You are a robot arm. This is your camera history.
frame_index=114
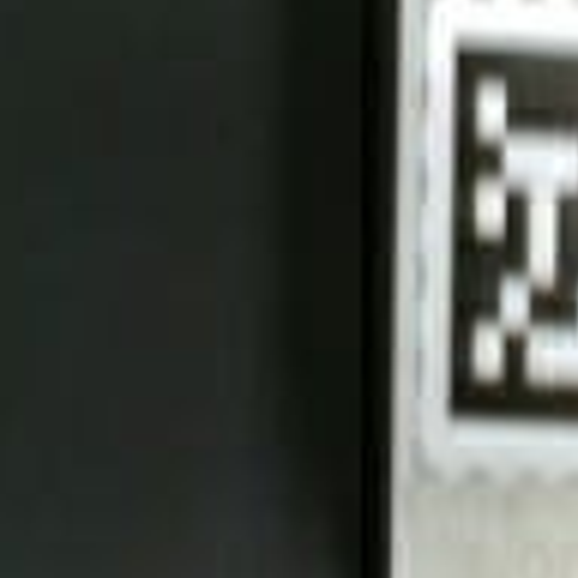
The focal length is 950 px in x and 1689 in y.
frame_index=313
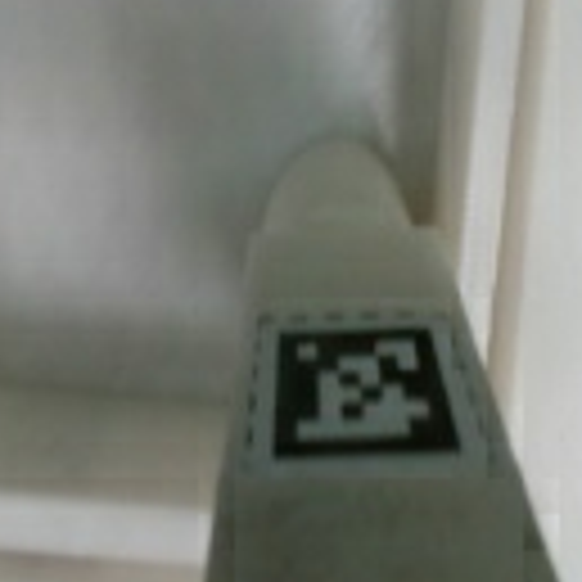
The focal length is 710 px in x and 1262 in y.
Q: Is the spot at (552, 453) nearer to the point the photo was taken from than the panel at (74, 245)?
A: Yes
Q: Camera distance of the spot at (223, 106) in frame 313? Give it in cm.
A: Approx. 14.4 cm
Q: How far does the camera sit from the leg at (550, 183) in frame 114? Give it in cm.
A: Approx. 8.6 cm
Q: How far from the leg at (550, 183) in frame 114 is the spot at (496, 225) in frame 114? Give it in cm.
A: Approx. 0.6 cm
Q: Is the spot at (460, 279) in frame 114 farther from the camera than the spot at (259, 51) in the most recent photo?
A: No
